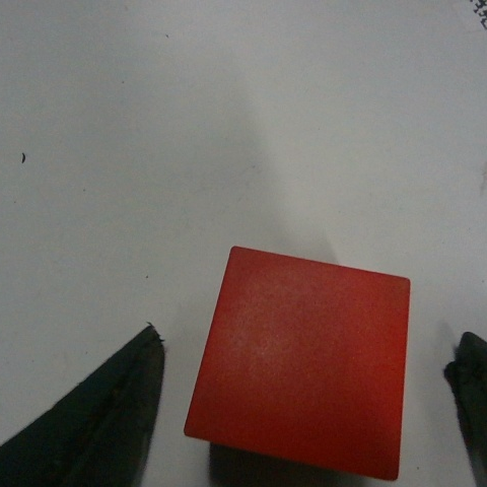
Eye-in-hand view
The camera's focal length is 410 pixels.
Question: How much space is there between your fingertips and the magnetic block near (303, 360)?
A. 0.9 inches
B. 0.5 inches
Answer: A.

